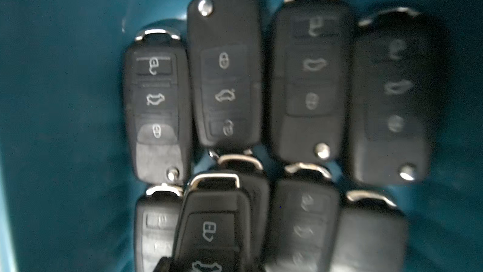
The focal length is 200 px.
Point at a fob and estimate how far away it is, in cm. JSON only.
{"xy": [157, 92], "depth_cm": 9.2}
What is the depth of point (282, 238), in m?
0.100
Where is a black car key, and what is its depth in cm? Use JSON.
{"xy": [224, 26], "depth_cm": 8.4}
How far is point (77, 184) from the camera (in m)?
0.080
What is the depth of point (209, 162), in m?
0.108
